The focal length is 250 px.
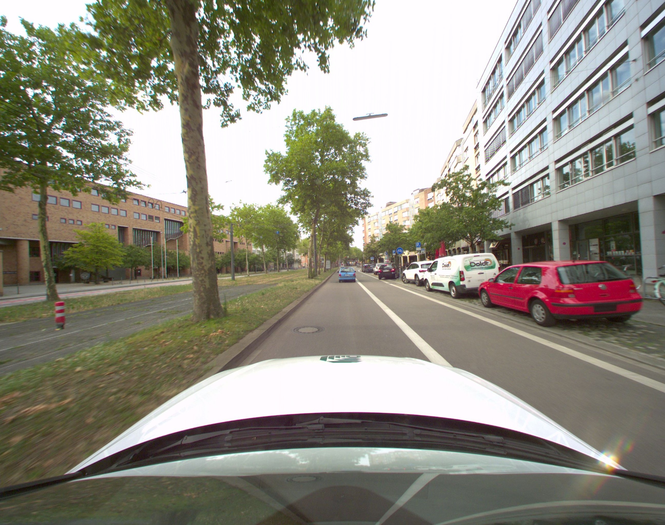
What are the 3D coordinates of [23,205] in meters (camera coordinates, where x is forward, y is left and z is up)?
(41.88, 52.78, 9.23)

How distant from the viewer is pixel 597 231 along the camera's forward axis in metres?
19.6

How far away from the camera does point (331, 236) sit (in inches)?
2163

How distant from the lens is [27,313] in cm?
1007

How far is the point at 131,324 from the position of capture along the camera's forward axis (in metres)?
7.66

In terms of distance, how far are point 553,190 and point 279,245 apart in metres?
49.7

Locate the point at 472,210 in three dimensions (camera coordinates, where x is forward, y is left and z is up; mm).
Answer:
(19594, -10675, 3898)

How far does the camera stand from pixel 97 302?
13.2 metres

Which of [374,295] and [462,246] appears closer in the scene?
[374,295]

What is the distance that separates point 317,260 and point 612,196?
28745 mm

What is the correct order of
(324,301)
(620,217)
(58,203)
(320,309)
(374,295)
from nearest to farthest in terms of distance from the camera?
(320,309)
(324,301)
(374,295)
(620,217)
(58,203)

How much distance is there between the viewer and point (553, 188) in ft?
54.3

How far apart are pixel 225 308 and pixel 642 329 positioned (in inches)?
355

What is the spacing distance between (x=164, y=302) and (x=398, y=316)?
1245cm

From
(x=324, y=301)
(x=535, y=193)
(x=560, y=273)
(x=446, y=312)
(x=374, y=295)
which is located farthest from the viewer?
(x=535, y=193)

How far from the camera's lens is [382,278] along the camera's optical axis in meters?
27.4

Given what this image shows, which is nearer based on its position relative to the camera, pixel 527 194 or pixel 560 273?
pixel 560 273

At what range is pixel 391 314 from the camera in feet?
24.4

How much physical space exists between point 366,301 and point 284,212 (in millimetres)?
55441

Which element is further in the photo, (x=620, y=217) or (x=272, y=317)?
(x=620, y=217)

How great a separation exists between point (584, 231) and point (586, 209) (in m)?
8.36

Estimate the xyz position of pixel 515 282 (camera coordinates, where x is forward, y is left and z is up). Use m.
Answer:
(6.64, -4.75, -0.56)

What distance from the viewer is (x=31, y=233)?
42.7m
